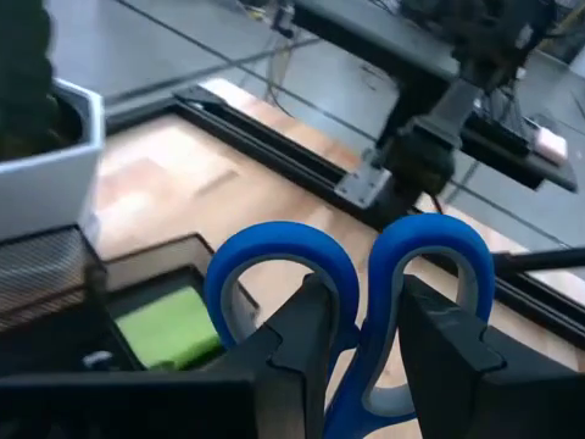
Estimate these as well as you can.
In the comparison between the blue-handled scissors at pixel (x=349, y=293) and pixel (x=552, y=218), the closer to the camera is the blue-handled scissors at pixel (x=349, y=293).
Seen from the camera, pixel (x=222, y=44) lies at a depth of 320.4 cm.
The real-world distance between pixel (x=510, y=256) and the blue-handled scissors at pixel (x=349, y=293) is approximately 51.3 cm.
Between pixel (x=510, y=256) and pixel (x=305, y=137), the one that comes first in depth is pixel (x=510, y=256).
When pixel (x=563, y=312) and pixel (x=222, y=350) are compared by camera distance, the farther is pixel (x=563, y=312).
